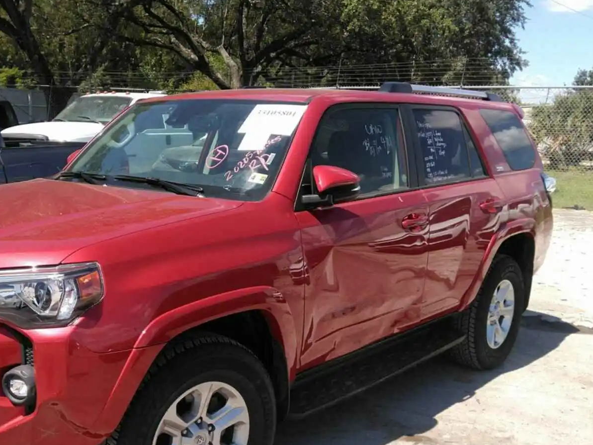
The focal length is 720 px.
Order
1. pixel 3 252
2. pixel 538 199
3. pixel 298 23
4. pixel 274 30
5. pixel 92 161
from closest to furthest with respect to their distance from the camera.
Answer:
pixel 3 252
pixel 92 161
pixel 538 199
pixel 298 23
pixel 274 30

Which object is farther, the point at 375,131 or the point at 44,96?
the point at 44,96

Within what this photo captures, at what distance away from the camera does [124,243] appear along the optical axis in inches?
105

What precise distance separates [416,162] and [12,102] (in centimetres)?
2291

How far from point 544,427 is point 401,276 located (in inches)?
53.3

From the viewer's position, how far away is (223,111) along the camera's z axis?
3.92 metres

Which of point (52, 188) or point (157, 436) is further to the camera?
point (52, 188)

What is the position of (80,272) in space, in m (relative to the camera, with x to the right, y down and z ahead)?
(-0.77, 0.18, 2.50)

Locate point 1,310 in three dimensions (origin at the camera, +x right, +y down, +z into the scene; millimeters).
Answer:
(-1046, 308, 2444)

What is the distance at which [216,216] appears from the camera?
308 cm

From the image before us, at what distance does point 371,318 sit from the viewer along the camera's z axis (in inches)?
155

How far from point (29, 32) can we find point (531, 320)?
20.9 m

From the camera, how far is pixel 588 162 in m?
20.4

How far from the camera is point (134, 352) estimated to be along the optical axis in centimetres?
256

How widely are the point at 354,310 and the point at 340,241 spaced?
1.35ft

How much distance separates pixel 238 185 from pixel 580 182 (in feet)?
55.9

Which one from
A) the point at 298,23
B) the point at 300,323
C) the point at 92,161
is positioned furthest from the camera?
the point at 298,23

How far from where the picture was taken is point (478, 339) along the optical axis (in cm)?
515

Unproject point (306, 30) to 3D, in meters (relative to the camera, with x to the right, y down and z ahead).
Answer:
(0.31, -6.77, 26.10)

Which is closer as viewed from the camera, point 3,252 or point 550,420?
point 3,252

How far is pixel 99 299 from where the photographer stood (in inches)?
99.0

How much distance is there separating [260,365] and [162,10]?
1140 inches

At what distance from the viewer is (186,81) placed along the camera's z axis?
122ft
